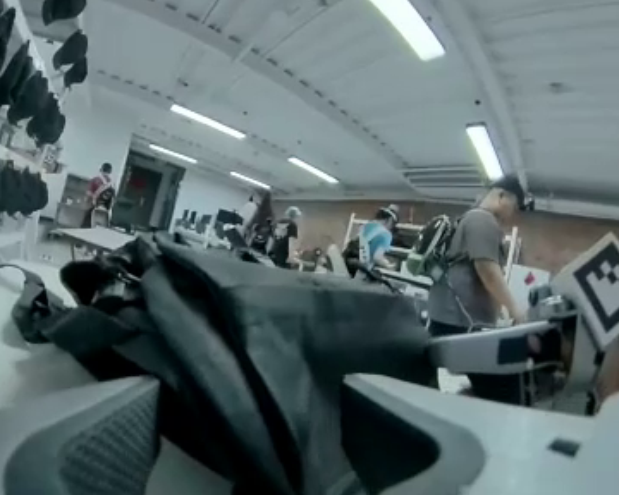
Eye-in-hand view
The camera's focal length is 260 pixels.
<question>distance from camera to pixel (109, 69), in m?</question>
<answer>2.629 m from the camera.</answer>
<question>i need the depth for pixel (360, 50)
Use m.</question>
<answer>Pixel (360, 50) sits about 2.168 m away.</answer>
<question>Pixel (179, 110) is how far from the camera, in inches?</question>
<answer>It's 123.0 in away.</answer>
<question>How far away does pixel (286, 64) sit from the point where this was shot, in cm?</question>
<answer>Roughly 254.5 cm.</answer>
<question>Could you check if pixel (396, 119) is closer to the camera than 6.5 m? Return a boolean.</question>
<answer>true</answer>
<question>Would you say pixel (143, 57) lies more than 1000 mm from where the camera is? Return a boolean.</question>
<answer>true</answer>
